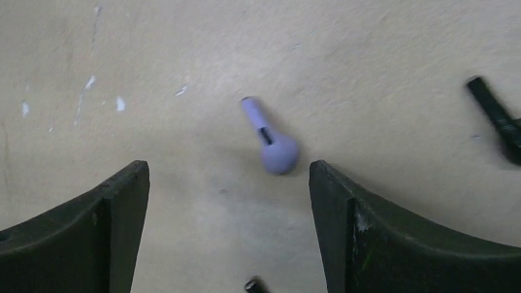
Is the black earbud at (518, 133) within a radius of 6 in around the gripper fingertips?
yes
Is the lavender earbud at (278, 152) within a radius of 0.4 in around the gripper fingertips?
no
